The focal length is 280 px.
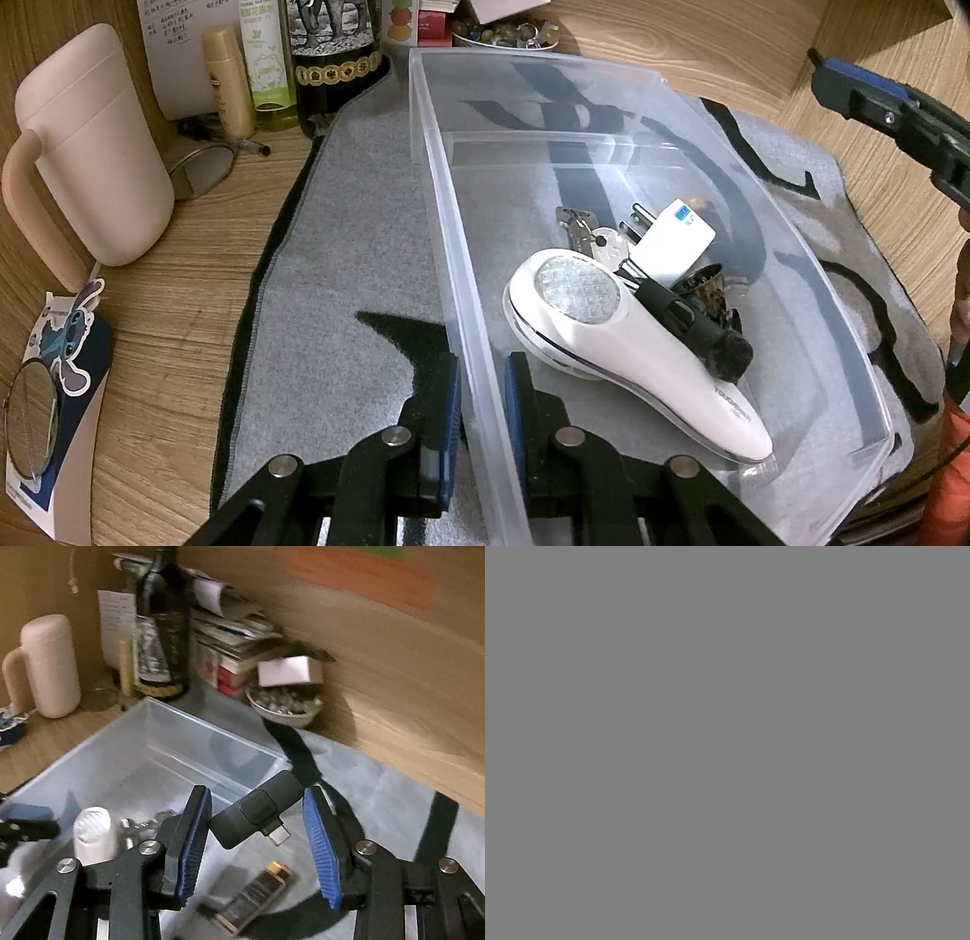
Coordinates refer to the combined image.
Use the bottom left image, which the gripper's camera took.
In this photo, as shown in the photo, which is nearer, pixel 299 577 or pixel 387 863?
pixel 387 863

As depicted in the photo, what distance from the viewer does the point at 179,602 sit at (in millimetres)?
297

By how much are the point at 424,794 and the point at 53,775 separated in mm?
415

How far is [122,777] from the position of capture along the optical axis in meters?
0.294

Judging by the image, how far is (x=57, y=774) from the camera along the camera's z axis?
0.208 metres

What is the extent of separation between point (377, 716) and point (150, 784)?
1.049ft

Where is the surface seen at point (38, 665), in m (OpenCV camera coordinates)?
(-0.292, -0.105, 0.312)

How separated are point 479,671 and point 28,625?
613 mm

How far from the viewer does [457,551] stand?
19.7 cm

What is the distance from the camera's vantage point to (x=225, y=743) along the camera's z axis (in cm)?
26.5

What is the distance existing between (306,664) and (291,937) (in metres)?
0.304

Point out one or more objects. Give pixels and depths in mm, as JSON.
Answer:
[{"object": "wooden wall", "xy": [445, 696], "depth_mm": 299}, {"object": "black USB-C dongle", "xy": [259, 817], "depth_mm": 121}]

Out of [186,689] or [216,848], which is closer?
[216,848]

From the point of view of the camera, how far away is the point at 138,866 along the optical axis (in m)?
0.072

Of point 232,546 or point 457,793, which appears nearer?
point 457,793

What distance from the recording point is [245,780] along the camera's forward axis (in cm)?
27.9

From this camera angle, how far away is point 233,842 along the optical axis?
119mm

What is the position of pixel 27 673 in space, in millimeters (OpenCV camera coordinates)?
(-322, -97, 319)
